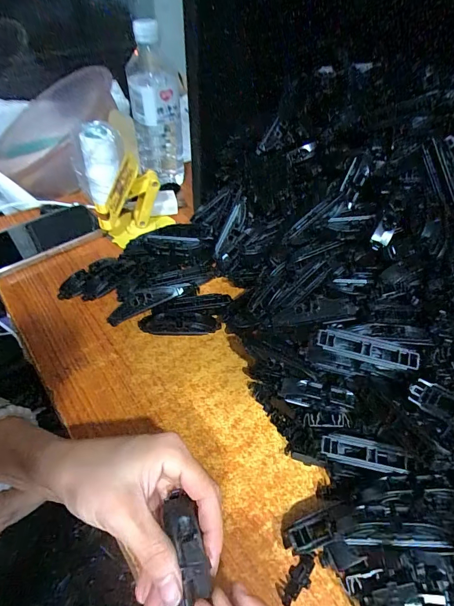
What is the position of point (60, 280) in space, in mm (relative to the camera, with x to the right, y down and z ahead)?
(-197, -26, 419)

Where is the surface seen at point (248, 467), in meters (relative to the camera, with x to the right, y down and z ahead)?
(0.017, 0.132, 0.283)

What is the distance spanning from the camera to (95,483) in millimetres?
206

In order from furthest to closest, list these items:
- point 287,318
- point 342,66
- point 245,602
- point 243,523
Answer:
point 342,66 > point 287,318 > point 243,523 > point 245,602

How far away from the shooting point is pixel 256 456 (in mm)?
289

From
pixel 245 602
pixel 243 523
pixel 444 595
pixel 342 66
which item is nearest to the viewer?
pixel 245 602

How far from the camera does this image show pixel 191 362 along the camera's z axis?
34.9 centimetres

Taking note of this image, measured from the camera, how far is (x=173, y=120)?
51.5 cm

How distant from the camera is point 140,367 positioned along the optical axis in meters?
0.345

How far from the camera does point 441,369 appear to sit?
0.247m

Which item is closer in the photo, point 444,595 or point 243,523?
point 444,595

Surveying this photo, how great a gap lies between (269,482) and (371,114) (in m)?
0.385

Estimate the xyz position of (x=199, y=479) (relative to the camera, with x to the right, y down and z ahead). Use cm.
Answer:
(-1.7, 10.8, 21.6)

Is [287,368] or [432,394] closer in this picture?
[432,394]

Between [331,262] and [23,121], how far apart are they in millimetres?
1062

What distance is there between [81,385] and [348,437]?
0.776 ft

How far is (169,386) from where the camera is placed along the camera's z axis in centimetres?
33.0

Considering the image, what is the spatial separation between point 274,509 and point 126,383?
0.166 meters

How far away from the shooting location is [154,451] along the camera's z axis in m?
0.219

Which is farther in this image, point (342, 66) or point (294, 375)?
point (342, 66)

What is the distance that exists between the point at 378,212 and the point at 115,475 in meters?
0.315

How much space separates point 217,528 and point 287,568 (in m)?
0.074

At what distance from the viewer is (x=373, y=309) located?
307mm
